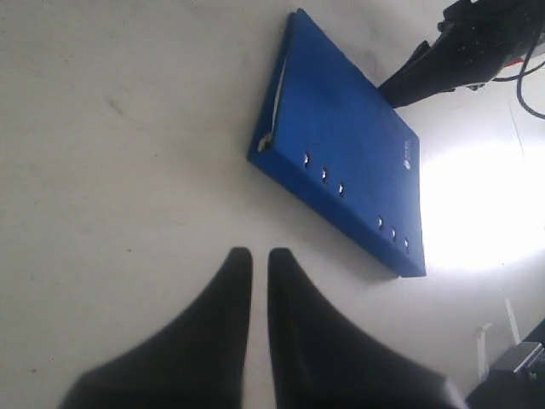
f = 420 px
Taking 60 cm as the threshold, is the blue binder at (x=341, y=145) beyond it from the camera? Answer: no
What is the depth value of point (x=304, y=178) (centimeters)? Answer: approximately 25.8 cm
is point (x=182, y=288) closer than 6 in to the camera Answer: no
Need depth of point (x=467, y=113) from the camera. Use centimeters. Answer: approximately 54.7 cm
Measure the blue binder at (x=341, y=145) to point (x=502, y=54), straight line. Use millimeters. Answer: approximately 151 mm
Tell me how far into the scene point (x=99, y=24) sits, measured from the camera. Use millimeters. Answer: approximately 213 mm
